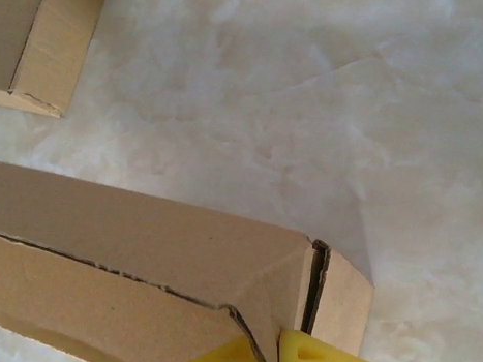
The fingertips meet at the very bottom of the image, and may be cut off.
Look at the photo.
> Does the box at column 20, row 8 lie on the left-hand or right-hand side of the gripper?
Left.
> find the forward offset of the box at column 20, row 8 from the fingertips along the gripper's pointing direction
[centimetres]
28.8 centimetres.
